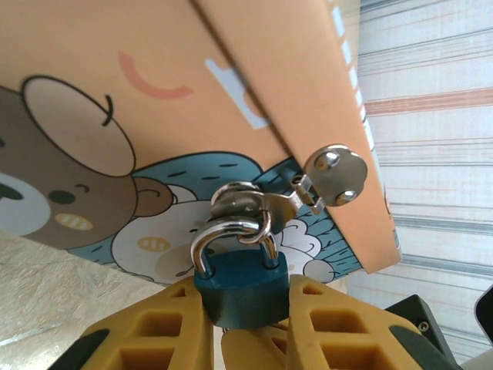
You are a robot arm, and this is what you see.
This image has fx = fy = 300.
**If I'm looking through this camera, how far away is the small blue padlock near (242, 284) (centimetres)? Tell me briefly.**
7.6 centimetres from the camera.

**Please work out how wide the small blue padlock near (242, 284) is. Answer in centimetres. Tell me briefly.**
I'd put it at 2.5 centimetres.

